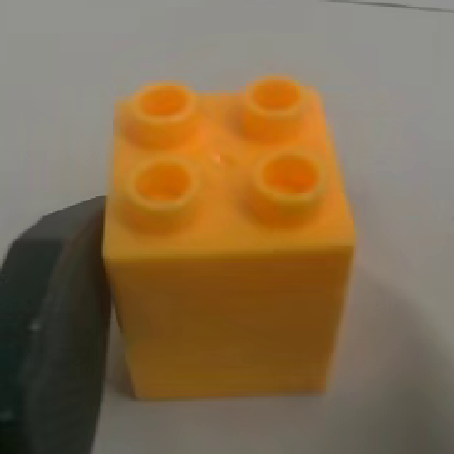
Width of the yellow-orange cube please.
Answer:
31 mm.
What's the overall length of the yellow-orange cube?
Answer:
48 mm.
